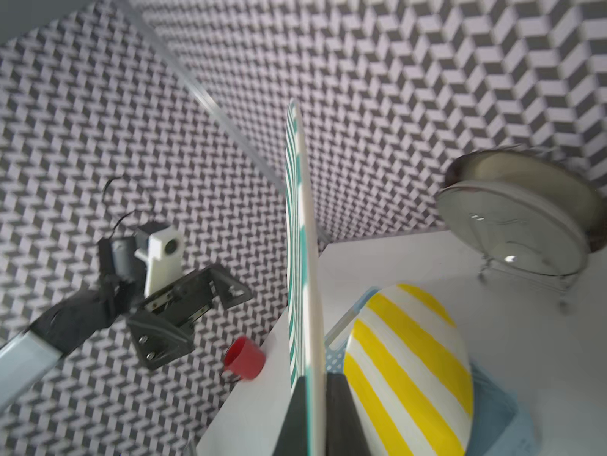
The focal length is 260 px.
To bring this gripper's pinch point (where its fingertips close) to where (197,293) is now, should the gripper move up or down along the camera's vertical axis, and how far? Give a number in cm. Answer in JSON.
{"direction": "down", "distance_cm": 3.7}

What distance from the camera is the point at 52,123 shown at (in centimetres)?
58.2

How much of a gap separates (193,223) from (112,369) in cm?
38.8

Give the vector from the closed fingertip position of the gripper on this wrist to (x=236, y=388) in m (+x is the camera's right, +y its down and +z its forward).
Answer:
(-0.183, 0.361, 0.597)

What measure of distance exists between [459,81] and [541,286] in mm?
296

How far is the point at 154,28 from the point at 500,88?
79.9 centimetres

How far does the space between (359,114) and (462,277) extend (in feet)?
1.124

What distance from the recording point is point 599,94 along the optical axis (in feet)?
1.024

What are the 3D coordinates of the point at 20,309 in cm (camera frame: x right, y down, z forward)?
(-61.2, 16.5, 53.2)

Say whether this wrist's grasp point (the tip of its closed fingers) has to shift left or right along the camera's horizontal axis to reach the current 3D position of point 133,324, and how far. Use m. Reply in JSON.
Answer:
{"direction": "left", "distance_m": 0.200}

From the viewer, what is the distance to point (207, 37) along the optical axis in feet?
1.943

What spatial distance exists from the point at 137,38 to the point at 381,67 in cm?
65.9

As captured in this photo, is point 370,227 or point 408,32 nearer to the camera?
point 408,32

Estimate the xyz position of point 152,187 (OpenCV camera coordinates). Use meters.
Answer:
(-0.409, -0.101, 0.682)

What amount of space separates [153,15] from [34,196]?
1.617 feet

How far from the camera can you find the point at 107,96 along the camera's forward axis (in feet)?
2.097

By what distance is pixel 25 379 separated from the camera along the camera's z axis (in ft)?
1.069

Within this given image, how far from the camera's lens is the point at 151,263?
1.061ft

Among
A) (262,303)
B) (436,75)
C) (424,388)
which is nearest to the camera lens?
(424,388)

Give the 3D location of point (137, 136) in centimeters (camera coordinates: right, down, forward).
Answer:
(-44.0, -22.4, 67.1)

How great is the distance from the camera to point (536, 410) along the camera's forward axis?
0.281 meters

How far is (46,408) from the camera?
0.538 meters

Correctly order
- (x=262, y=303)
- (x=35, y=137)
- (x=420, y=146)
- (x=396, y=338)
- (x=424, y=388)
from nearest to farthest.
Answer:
(x=424, y=388), (x=396, y=338), (x=420, y=146), (x=35, y=137), (x=262, y=303)

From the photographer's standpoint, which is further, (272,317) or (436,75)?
(272,317)

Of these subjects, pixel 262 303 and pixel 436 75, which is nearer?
pixel 436 75

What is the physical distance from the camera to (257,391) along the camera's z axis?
2.043 ft

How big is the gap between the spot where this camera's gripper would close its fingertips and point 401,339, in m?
0.299
